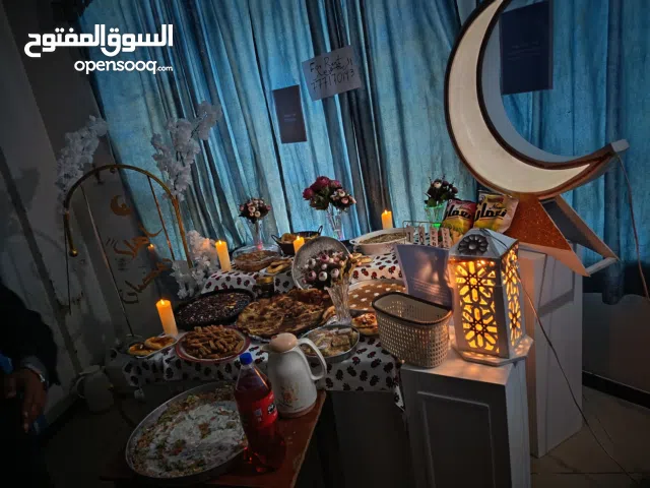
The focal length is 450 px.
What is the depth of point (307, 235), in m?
2.318
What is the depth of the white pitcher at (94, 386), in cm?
270.7
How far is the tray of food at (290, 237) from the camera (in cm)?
236.3
